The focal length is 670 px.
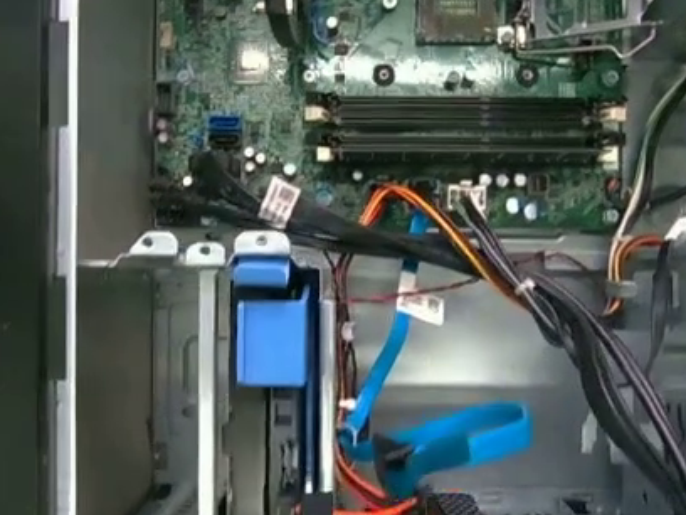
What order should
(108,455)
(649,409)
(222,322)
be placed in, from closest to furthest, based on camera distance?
1. (222,322)
2. (649,409)
3. (108,455)

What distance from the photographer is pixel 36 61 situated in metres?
0.194

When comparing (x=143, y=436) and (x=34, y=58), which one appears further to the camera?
(x=143, y=436)

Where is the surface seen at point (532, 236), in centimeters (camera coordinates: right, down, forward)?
(9.9, -1.1, 35.1)

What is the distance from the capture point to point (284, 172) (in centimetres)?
34.4

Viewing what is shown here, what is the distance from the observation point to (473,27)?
34.8cm

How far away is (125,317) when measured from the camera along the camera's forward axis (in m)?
0.313

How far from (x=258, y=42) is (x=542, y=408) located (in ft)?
0.812

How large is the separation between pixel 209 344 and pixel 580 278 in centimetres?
21.9

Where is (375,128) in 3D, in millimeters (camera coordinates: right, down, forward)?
(17, -66, 343)

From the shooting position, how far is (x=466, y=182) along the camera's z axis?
1.072 feet

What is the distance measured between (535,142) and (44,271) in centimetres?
24.3

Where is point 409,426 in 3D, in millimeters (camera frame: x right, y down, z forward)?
(36, 92, 363)

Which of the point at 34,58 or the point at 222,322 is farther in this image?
the point at 222,322

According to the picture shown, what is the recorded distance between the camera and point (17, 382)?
19.3 cm

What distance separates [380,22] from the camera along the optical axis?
35.1 centimetres

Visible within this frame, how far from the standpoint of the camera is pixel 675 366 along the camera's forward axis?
0.931 feet

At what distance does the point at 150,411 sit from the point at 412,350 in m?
0.144

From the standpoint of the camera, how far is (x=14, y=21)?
7.66 inches

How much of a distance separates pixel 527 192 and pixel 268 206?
141mm

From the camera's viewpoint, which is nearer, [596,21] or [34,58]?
[34,58]

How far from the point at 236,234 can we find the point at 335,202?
0.056 meters

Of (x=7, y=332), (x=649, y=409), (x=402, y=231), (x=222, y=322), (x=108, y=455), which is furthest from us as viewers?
(x=402, y=231)
